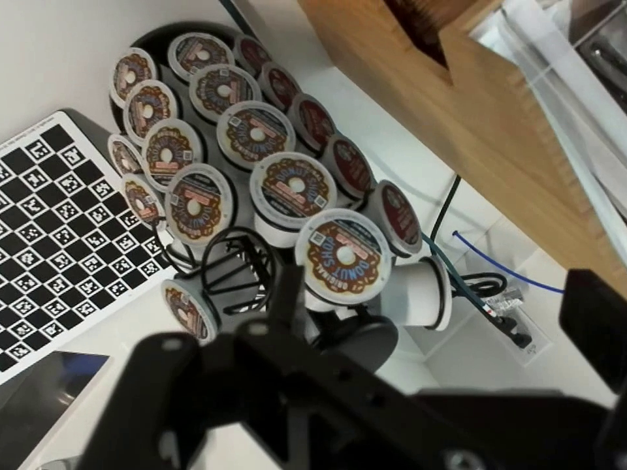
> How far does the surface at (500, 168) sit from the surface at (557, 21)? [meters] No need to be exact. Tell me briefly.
The distance separating the surface at (557, 21) and the surface at (500, 168) is roughly 0.09 m.
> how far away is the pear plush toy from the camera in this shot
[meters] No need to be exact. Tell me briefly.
I can't tell, because I don't see any pear plush toy.
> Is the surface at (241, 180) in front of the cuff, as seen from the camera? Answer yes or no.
This image doesn't seem to have a cuff in it.
